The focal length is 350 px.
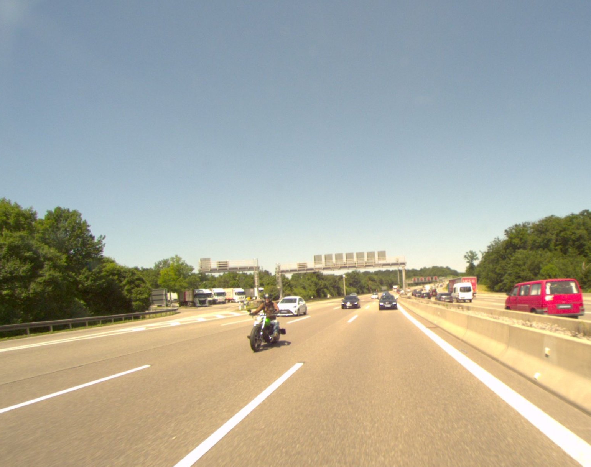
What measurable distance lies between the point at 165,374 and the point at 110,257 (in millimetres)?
49036

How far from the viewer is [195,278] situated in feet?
258

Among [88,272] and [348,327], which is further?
[88,272]

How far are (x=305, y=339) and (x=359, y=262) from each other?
166 feet

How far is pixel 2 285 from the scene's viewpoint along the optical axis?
3131 centimetres

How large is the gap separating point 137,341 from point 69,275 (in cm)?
2703

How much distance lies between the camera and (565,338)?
21.2ft

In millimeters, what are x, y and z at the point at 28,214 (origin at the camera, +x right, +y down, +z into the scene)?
(-22830, -1017, 38258)

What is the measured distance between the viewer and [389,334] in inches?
512

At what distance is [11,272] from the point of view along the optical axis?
31606 mm

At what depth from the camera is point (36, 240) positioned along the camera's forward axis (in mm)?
36933

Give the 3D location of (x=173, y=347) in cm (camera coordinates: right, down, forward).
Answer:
(-393, 391, 1252)

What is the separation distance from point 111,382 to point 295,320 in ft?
51.8

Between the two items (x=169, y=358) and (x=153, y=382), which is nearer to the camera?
(x=153, y=382)

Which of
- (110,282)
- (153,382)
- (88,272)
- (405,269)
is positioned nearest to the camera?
(153,382)

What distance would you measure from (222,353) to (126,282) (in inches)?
1621

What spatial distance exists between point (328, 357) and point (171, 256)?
75902 mm

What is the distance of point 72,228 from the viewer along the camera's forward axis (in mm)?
40619

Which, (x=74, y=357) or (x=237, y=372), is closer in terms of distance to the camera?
(x=237, y=372)

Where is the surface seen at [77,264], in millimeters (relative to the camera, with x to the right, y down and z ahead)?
(-21440, 3716, 41964)

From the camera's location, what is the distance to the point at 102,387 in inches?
289

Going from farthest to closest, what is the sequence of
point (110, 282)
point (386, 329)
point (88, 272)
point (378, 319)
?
point (110, 282) > point (88, 272) > point (378, 319) > point (386, 329)

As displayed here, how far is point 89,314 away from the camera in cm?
3693
